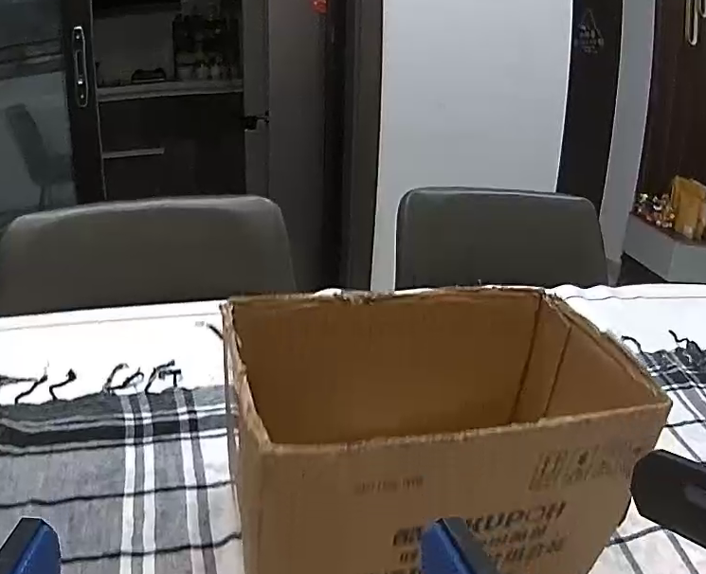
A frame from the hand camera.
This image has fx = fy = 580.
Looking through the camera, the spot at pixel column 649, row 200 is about 271.1 cm away.
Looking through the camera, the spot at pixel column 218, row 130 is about 327.4 cm away.
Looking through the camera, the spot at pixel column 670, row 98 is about 257.5 cm away.
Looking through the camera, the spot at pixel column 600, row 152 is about 305.4 cm away.
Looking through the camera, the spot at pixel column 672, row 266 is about 249.1 cm away.
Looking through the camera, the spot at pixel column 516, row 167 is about 167.0 cm away.
